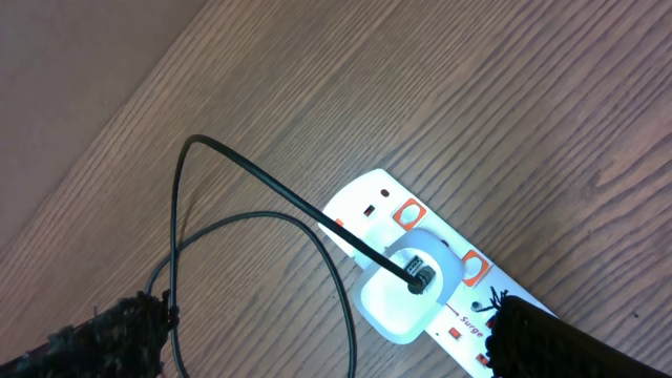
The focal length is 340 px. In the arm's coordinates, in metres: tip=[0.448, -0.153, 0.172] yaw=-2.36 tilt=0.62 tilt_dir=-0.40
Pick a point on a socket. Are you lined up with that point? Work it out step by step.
Socket: at (391, 211)
Going straight down, the gripper lands at: (385, 269)
Offset right in the picture ~ 0.001 m
Offset up in the picture ~ 0.037 m
Picture right, in the arm's axes = (cos(yaw), sin(yaw)) = (cos(-2.36), sin(-2.36)) = (-0.710, -0.704)
Picture up, in the arm's axes = (-sin(yaw), cos(yaw)) = (0.704, -0.710)
Move = offset right * picture right + offset up * picture up = 0.001 * (-0.710, -0.704) + 0.037 * (0.704, -0.710) = (0.025, -0.027) m
New position = tip + move = (0.448, -0.153) + (0.025, -0.027) = (0.473, -0.180) m
Length of the move = sqrt(0.025**2 + (-0.027)**2) = 0.037 m
Lined up (within 0.02 m)? 0.037 >= 0.02, so no
